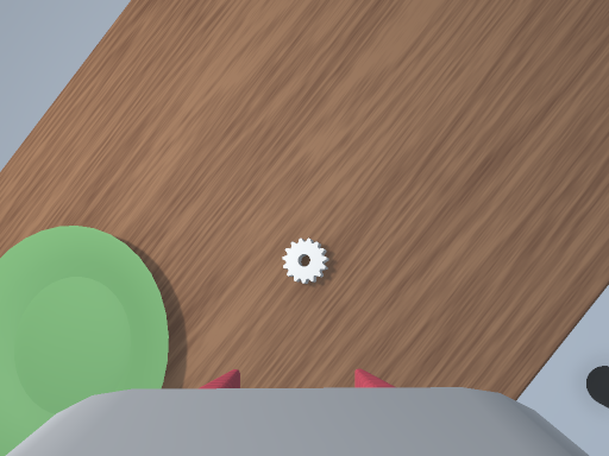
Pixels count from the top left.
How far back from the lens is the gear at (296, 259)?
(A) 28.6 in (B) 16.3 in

B

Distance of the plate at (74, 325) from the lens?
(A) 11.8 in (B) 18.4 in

B

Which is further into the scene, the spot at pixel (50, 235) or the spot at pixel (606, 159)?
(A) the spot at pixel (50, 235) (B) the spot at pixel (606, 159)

A

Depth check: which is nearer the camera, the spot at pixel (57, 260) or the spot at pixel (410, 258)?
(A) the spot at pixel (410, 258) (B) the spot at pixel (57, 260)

A

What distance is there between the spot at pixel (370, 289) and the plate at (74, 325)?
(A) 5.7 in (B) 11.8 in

B

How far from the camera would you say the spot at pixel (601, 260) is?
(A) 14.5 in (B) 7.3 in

A

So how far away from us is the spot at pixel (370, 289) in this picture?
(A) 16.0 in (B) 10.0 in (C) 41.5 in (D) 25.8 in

A

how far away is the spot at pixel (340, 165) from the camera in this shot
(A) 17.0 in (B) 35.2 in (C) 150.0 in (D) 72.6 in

A

